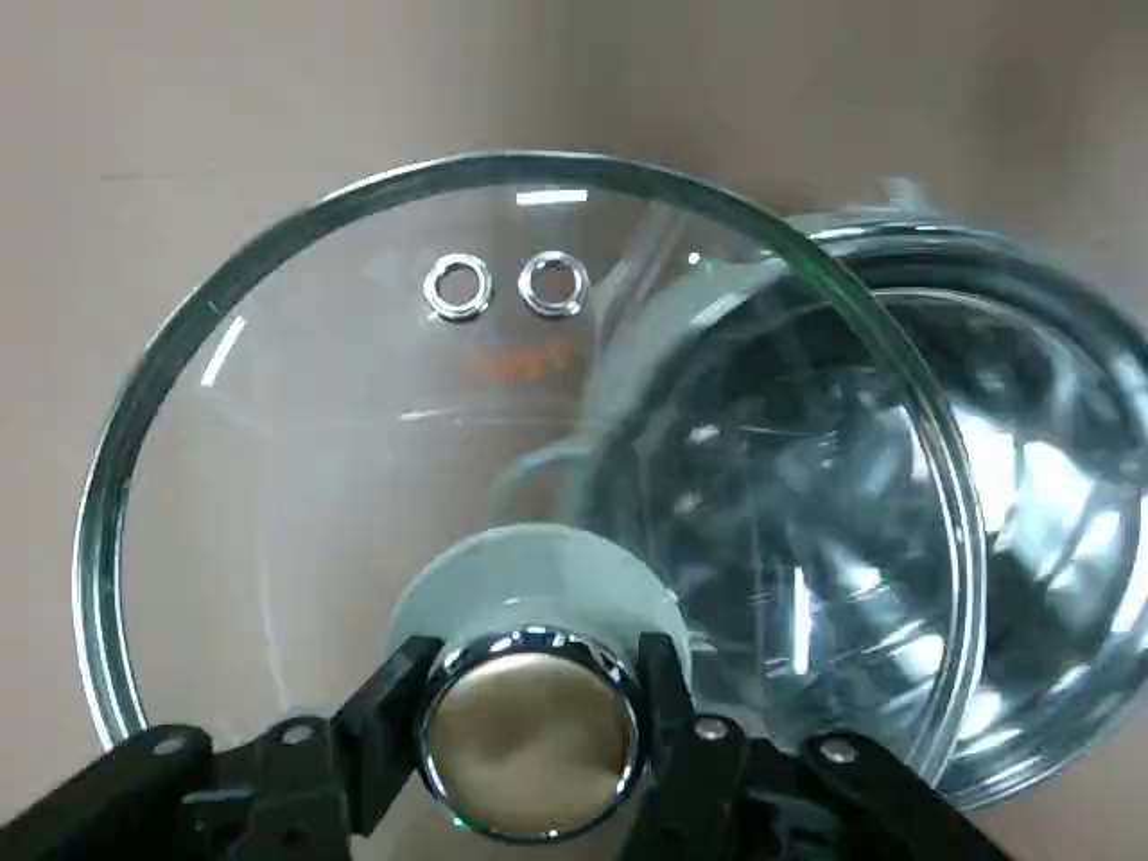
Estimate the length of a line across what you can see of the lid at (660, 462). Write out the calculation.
Physical span ≈ 23.5 cm
Edges: (102, 439), (970, 476)
Span in pixels = √((970 - 102)² + (476 - 439)²) = 869 px
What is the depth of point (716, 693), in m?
0.264
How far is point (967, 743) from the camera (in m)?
0.298
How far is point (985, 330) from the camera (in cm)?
26.9
